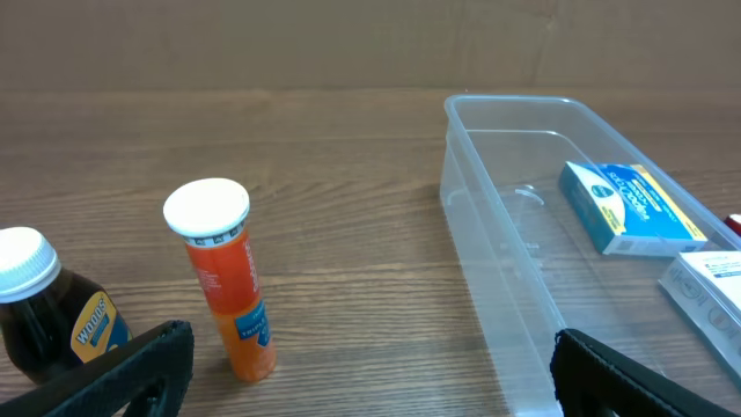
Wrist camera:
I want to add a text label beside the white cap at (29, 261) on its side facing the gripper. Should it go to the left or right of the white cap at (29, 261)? right
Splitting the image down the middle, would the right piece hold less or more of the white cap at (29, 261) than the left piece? less
